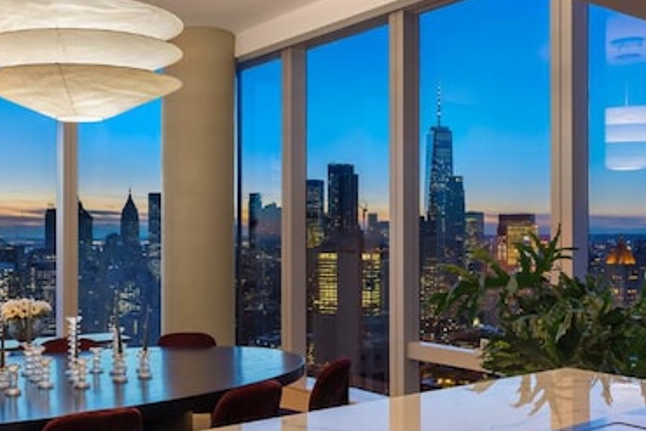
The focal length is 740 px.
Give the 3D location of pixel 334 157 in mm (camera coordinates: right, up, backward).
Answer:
(79, 441, -5788)

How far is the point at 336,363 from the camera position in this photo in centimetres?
369

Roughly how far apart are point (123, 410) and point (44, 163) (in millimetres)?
3763

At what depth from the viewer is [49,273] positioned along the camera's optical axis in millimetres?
5866

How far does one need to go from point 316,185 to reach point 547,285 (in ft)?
9.71

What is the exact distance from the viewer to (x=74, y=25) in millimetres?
3349

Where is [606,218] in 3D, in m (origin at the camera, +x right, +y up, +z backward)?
(1.45, -0.02, -4.00)

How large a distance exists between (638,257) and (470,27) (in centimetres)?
178

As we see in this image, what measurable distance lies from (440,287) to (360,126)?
1.38 m

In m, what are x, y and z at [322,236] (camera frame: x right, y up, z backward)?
(-0.01, -0.17, -5.89)

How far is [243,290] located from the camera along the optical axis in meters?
6.43

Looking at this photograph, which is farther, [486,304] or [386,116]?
[386,116]

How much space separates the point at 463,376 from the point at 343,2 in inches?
104

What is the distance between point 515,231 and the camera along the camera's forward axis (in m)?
4.41

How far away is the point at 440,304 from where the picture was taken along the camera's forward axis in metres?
3.18

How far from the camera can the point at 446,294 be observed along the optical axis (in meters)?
3.20

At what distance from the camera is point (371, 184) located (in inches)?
214

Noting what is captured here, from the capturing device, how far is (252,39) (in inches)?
243

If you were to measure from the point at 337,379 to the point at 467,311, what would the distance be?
2.73 feet

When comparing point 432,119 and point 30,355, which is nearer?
point 30,355

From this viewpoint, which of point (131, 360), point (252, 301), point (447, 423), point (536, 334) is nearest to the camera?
point (447, 423)

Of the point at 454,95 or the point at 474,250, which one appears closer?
the point at 474,250

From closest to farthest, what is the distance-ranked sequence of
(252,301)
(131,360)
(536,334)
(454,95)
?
(536,334) → (131,360) → (454,95) → (252,301)
